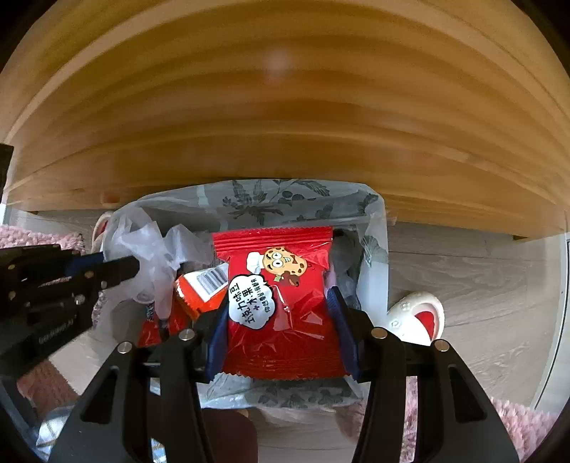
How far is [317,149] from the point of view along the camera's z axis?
134 mm

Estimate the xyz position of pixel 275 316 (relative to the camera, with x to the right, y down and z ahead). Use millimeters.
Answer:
(-4, 36, 94)

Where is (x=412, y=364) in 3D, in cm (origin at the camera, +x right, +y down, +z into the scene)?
(4.8, 4.8, 6.0)

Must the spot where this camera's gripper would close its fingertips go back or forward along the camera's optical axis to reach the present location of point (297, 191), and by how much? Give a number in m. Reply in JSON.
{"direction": "forward", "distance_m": 0.055}

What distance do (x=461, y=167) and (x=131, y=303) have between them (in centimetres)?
33.0

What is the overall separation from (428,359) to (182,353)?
0.09 m

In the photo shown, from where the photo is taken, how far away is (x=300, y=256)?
11.7 cm

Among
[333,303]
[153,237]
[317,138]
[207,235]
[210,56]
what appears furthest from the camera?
[207,235]

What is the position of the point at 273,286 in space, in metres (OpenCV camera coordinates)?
(-0.005, 0.023, 0.100)

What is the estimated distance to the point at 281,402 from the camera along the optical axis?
0.496 ft

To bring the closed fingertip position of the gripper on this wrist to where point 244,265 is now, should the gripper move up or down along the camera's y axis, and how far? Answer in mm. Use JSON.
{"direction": "up", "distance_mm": 22}

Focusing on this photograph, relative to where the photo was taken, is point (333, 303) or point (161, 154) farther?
point (161, 154)

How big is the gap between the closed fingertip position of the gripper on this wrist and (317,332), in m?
0.04

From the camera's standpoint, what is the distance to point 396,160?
0.431 feet

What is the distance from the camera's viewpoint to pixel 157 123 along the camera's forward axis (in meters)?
0.11

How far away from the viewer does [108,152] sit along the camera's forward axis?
132mm

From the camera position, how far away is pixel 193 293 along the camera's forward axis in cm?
16.2

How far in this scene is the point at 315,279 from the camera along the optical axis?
0.11 m

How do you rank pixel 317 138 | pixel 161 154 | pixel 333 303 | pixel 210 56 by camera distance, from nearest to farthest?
pixel 210 56 < pixel 333 303 < pixel 317 138 < pixel 161 154

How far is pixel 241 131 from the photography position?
120mm

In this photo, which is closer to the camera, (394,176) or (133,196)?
(394,176)

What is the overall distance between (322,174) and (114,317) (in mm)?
242

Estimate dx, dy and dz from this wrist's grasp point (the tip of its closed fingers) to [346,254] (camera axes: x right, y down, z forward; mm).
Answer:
(60, -18, 80)

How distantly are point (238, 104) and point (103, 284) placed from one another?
0.14m

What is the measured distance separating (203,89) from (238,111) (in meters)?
0.02

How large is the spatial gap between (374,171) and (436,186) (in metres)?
0.06

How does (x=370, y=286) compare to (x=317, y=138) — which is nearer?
(x=317, y=138)
